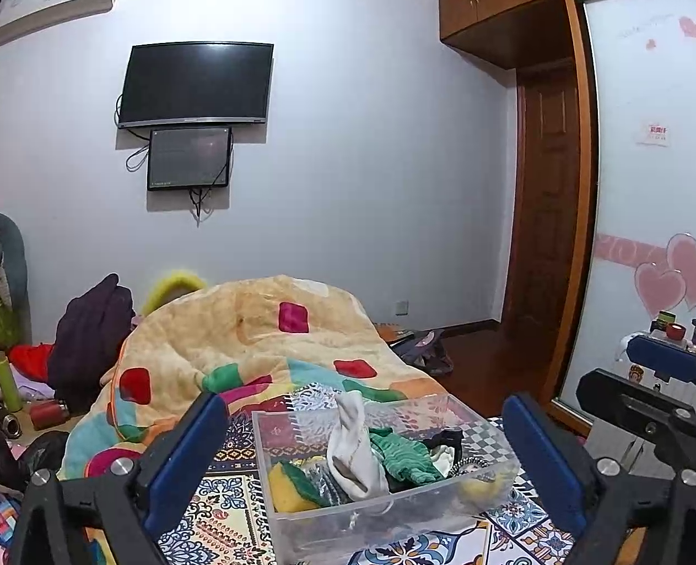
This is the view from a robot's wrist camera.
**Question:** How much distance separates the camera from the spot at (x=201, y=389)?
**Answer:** As far as I can tell, the spot at (x=201, y=389) is 678 millimeters from the camera.

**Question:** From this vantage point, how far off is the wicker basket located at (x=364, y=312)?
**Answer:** I can't answer that: there isn't a wicker basket in the photo.

